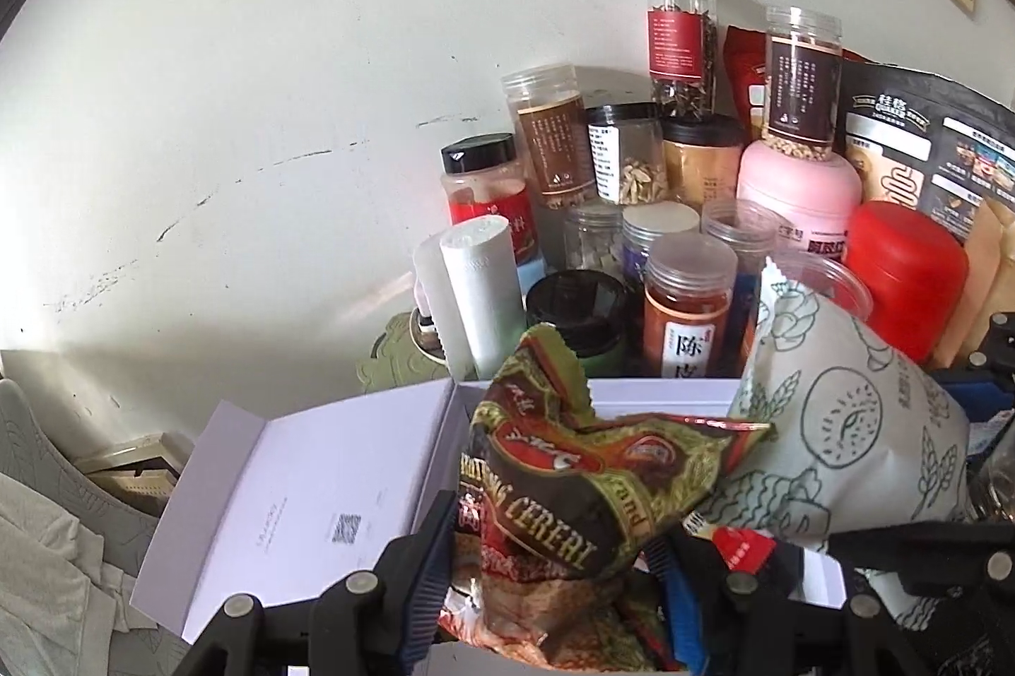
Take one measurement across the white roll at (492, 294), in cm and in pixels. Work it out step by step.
Real size ≈ 4.8 cm
Opposite edges: (456, 304), (520, 288)
Size in pixels = √((520 − 456)² + (304 − 288)²) = 66 px
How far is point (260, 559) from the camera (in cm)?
23.0
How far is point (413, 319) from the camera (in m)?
0.414
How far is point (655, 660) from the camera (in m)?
0.081
